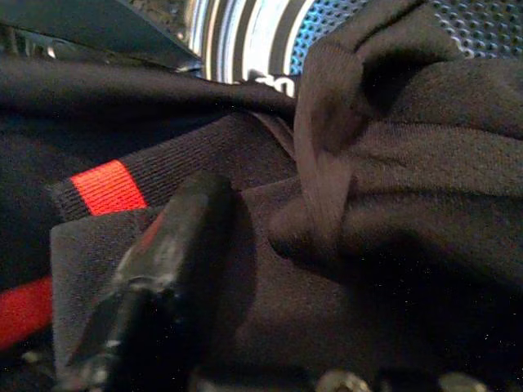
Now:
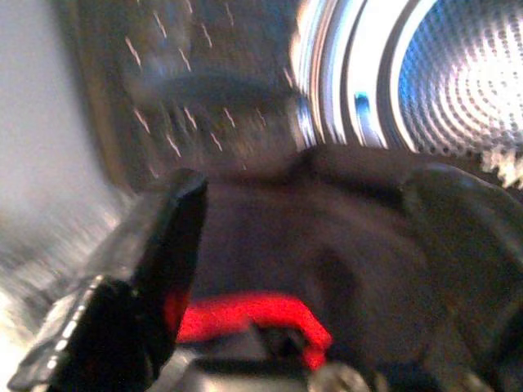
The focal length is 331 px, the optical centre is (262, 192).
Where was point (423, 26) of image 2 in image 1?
[315, 9]
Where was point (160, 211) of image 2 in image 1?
on the gripper
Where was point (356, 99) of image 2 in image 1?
[249, 71]
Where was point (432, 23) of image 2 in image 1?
[323, 8]
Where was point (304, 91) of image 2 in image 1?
[195, 51]
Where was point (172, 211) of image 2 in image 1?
on the gripper
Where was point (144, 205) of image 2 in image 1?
on the gripper
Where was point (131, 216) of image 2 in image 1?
on the gripper
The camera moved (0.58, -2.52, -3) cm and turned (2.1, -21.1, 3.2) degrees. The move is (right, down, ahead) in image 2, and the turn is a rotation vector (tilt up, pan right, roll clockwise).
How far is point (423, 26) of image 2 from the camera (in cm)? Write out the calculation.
Match in image 1: (315, 9)
Lens distortion: small
Corrected for the turn = (315, 9) rotated by (-2.1, 21.1, -3.2) degrees = (440, -5)
Disparity in y = -5 − 26 = -31 px
Pixels from centre = -5 − 192 = -197 px
Depth = (focal length × move down − pixels from centre × move ahead) / disparity = (331 × (-2.52) − (-197) × (-3)) / (-31) = (-834.12 − 591) / (-31) = -1425.12 / (-31) = 46.0 cm
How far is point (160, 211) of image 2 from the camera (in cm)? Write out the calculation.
Match in image 1: it moves with the camera, so can't triangulate
Depth by eye ≈ 6.7 cm
